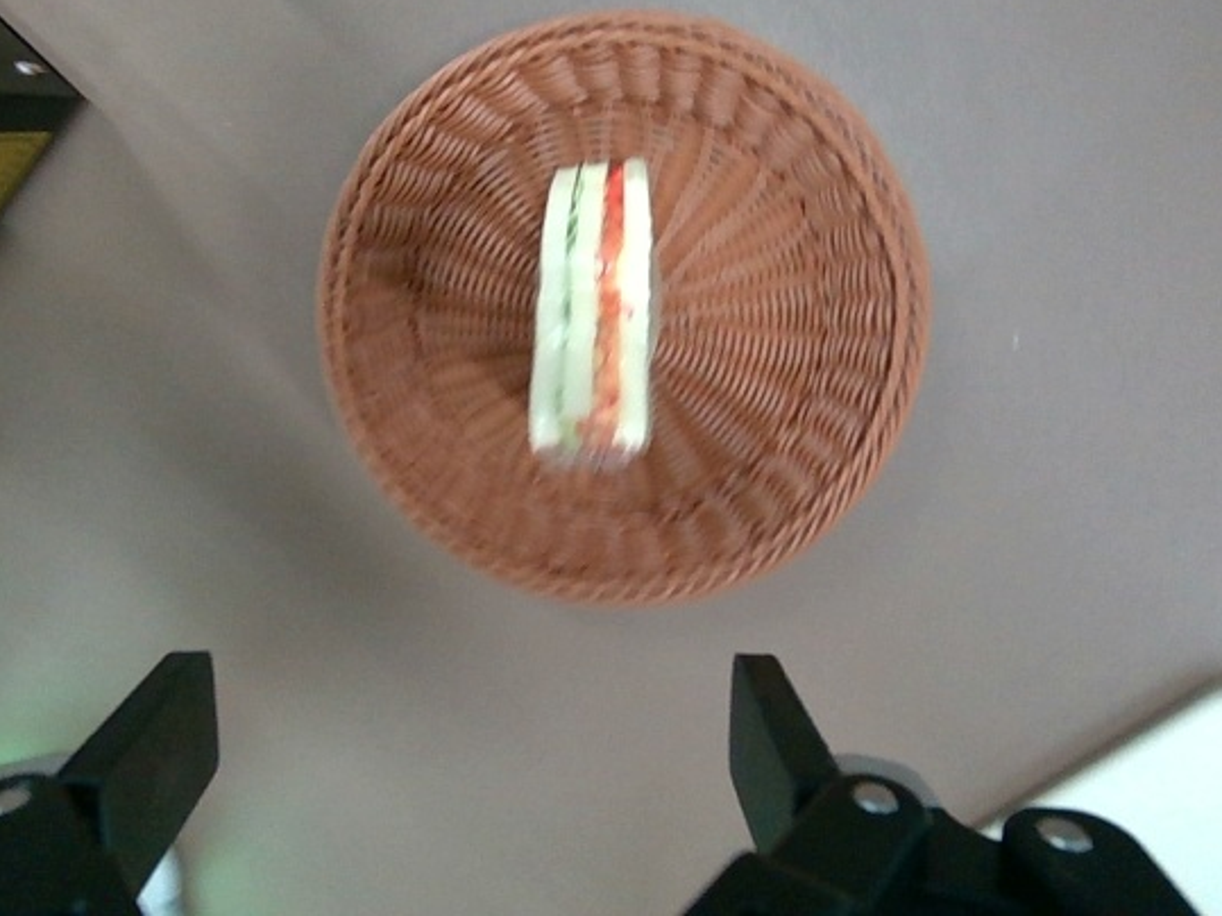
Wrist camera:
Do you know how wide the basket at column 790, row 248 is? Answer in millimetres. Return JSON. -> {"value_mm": 291}
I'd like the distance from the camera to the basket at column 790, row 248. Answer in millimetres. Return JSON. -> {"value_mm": 448}
